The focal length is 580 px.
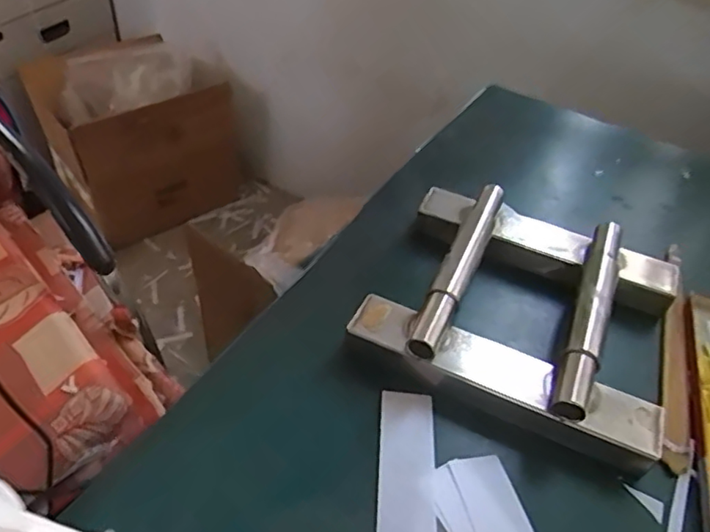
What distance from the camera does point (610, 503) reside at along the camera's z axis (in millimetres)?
348

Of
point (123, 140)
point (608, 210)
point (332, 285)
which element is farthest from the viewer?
point (123, 140)

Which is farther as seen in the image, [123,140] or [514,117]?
[123,140]

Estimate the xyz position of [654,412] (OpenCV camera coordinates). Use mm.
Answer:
(181, 89, 359)

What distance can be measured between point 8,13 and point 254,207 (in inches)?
29.88

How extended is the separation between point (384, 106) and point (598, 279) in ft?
4.384

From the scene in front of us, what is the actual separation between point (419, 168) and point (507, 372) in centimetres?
23.3

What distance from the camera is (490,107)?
25.95 inches

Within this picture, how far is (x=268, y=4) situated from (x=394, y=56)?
35.5 centimetres

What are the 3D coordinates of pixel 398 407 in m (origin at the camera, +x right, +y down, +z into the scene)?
(0.028, 0.090, 0.372)

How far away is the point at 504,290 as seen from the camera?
0.466 metres

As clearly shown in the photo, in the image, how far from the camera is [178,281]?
1.386m

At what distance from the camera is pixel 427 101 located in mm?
1540

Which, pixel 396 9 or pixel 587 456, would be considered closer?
pixel 587 456

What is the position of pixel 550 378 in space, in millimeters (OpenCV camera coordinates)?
(122, 71, 368)

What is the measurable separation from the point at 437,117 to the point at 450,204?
3.690 ft

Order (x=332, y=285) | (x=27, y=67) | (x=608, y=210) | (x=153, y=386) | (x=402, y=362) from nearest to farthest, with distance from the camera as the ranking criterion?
(x=402, y=362) < (x=332, y=285) < (x=608, y=210) < (x=153, y=386) < (x=27, y=67)

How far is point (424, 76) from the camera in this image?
152.2 centimetres

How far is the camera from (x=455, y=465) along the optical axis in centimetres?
34.4

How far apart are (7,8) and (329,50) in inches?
32.58

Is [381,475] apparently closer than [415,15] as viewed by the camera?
Yes

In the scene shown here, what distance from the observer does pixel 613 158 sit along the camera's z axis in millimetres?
588

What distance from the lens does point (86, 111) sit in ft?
4.331
